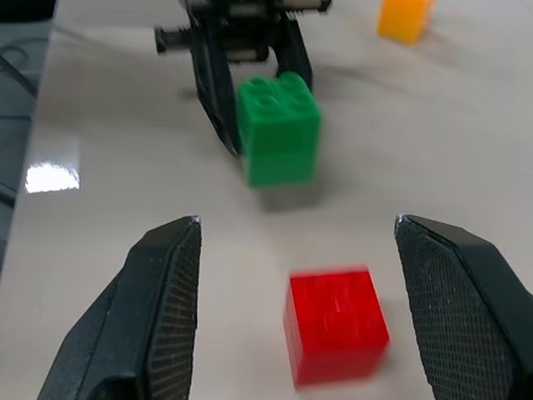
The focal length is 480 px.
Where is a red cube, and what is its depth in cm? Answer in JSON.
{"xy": [335, 325], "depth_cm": 15.8}
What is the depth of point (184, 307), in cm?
8.2
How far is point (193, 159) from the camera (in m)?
0.254
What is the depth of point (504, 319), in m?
0.065
